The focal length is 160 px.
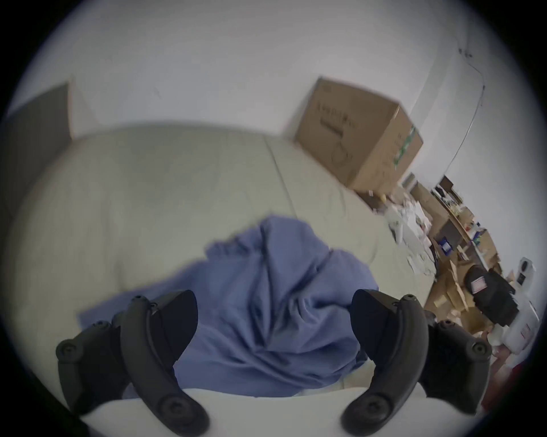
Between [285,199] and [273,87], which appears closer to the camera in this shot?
[285,199]

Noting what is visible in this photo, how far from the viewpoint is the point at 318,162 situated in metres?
0.862

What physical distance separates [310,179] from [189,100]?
2.488 ft

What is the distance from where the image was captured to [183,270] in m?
0.228

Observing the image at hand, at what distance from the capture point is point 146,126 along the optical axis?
0.553m

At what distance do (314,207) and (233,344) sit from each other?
1.400 feet

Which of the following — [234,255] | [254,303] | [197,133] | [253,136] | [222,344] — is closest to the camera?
[222,344]

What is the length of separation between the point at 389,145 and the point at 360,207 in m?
0.352

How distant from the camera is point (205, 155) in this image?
1.644ft

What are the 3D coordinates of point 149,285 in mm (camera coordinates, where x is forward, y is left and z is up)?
(191, 193, -104)

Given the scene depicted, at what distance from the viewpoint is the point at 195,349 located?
149 mm

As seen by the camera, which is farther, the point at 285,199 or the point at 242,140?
the point at 242,140

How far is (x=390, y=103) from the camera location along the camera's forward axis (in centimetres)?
46.2

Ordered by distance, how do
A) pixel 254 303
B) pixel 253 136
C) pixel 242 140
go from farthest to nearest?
pixel 253 136 > pixel 242 140 > pixel 254 303

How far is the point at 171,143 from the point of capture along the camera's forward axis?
0.494 metres

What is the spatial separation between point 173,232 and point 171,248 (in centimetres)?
3.6

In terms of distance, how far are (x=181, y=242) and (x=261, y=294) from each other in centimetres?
17.0

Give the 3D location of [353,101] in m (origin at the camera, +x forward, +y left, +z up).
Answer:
(0.623, -0.413, 0.605)

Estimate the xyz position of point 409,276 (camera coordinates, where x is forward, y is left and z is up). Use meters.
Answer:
(0.433, -0.496, -0.209)

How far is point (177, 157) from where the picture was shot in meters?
0.440

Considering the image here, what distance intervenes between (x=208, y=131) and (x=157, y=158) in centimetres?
37.2

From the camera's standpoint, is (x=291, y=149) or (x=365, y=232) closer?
(x=365, y=232)

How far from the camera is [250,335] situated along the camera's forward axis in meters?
0.185
